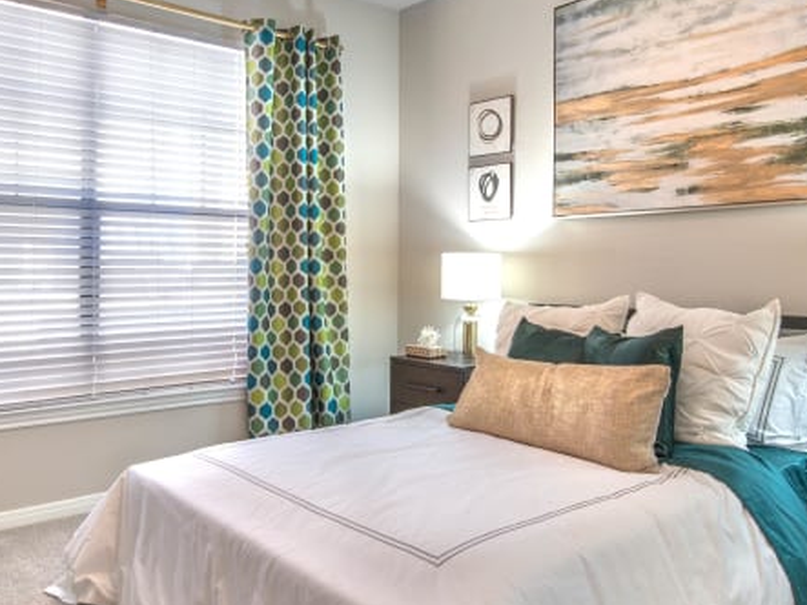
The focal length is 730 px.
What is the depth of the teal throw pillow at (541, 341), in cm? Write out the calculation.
Edge pixels: (510, 338), (585, 346)
Actual span: about 28.3 cm
Span in the image = sqrt((585 - 510)^2 + (346 - 338)^2) = 75 px
Depth = focal length * actual span / span in the image = 730 * 28.3 / 75 = 275.5 cm
